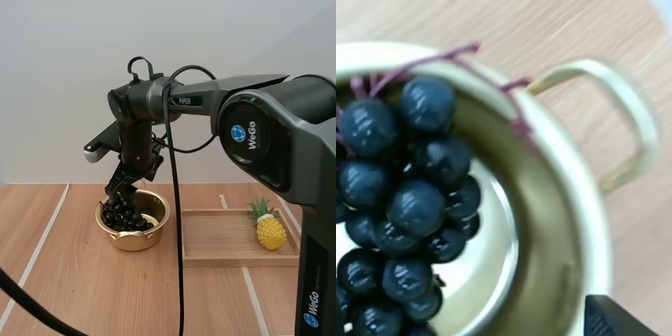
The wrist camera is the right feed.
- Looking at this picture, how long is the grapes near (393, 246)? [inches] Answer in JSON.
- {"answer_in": 0.6}
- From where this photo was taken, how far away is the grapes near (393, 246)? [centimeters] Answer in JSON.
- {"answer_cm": 16.0}
